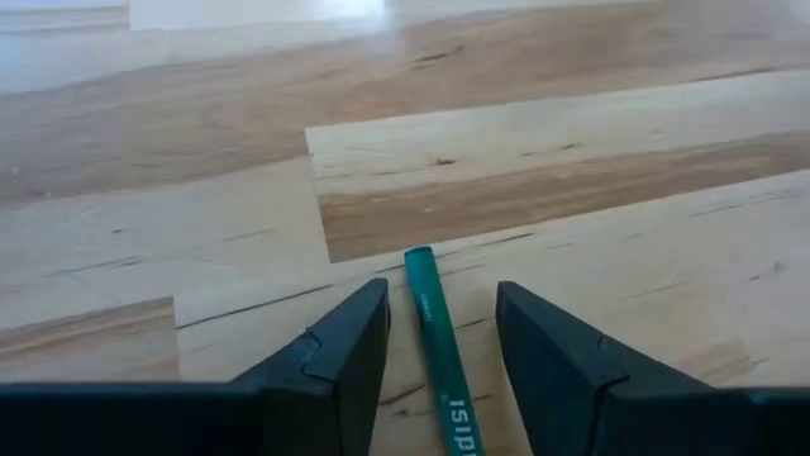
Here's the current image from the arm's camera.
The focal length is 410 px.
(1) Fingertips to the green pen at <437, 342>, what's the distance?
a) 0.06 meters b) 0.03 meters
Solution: b
